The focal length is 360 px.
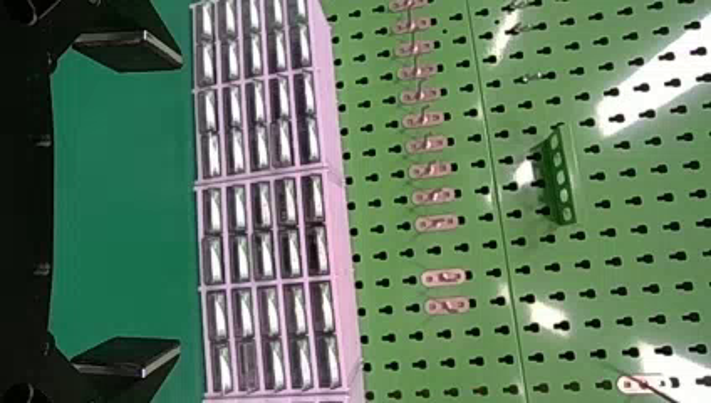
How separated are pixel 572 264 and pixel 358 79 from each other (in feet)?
1.72

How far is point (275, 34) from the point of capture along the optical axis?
0.60 m

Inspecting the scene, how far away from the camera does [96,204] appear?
41.3 centimetres

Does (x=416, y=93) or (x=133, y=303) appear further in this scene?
(x=416, y=93)

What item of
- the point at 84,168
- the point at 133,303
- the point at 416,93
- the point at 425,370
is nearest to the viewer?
the point at 84,168

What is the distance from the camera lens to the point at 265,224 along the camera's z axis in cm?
55.5

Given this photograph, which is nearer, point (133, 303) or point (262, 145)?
point (133, 303)

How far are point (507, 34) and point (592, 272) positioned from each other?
1.532 ft

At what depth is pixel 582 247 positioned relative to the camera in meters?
0.62

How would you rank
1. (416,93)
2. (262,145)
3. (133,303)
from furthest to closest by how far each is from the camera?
(416,93) → (262,145) → (133,303)

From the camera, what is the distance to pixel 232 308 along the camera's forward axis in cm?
54.9

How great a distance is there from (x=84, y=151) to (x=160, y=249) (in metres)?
0.16

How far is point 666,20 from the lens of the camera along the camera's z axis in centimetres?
64.4

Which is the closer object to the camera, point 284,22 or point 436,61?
point 284,22

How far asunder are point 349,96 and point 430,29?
0.680 ft

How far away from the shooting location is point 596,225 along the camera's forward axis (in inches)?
24.55

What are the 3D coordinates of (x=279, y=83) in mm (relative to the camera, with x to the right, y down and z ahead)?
(-127, -198, 587)

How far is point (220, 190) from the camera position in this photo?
1.899 feet

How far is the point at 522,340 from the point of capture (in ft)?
2.04

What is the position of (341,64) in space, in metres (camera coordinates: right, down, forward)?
(-0.033, -0.290, 0.749)

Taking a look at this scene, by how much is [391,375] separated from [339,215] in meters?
0.30

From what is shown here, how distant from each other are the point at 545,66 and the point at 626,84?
0.14m

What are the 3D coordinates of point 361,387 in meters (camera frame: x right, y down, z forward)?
(0.007, 0.322, 0.637)
